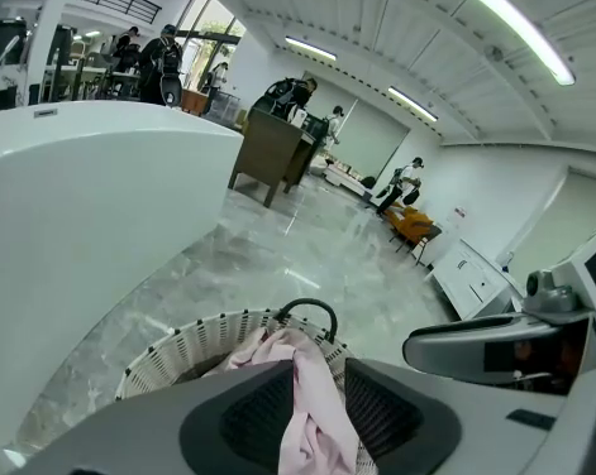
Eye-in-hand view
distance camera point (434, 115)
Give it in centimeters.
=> 308.3
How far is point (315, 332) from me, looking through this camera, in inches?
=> 13.3
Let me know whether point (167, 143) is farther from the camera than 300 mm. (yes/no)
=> yes
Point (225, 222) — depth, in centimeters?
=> 128.9
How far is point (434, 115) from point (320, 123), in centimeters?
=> 267.4
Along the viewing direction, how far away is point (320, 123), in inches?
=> 98.3
